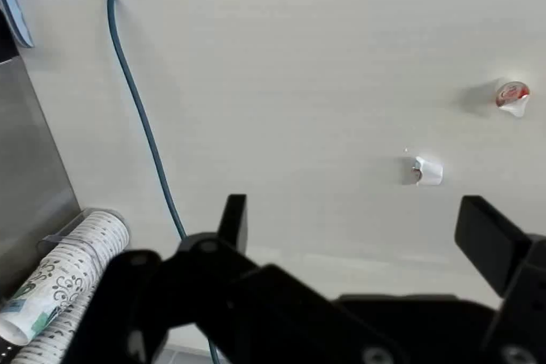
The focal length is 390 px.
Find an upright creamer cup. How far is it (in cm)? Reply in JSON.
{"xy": [513, 93], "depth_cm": 44.1}
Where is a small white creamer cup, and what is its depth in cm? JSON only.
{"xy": [430, 173], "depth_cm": 52.9}
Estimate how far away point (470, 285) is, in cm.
63.7
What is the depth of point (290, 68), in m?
0.519
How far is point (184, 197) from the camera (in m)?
0.687
